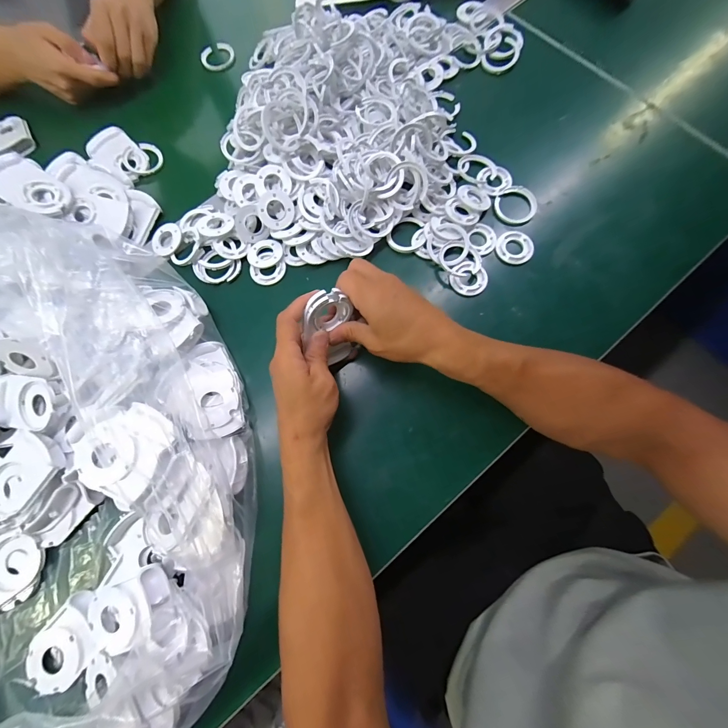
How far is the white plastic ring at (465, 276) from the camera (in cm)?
39.0
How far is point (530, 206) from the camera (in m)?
0.406
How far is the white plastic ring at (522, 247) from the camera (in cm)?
39.7
